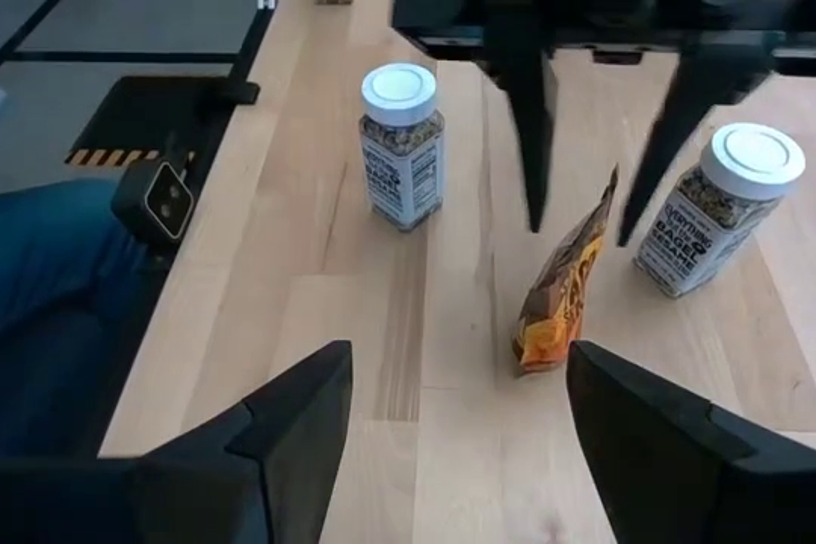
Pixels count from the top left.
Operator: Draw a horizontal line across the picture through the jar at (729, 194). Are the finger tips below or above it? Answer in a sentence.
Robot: In the picture, the finger tips are below the jar at (729, 194).
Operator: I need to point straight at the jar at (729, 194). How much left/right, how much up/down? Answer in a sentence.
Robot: I'd say 15.5 cm right and 0.6 cm up.
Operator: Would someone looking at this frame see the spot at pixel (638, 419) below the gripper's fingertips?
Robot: Yes.
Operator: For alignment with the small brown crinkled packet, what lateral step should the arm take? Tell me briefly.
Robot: Close to 5.7 cm right.
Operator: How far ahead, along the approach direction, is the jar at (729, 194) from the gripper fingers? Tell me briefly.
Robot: 15.6 cm ahead.
